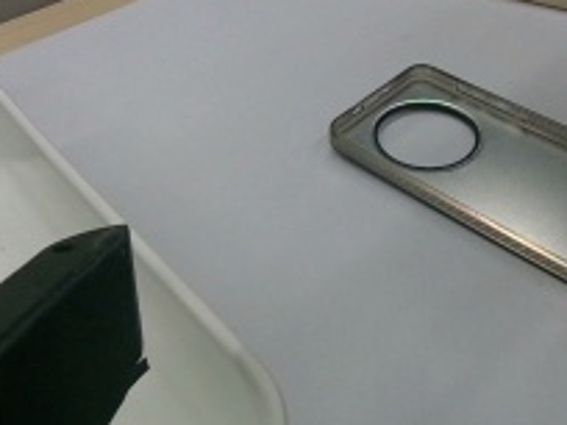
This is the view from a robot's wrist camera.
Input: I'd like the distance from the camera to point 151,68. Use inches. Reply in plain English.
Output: The estimated depth of point 151,68 from the camera is 14.8 in.
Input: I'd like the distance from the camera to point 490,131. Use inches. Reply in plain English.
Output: The estimated depth of point 490,131 from the camera is 11.6 in.
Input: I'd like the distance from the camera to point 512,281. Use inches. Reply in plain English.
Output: The estimated depth of point 512,281 from the camera is 8.9 in.
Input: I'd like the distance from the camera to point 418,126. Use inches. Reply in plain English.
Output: The estimated depth of point 418,126 from the camera is 12.0 in.
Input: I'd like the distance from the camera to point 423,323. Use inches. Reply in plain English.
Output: The estimated depth of point 423,323 from the camera is 8.6 in.
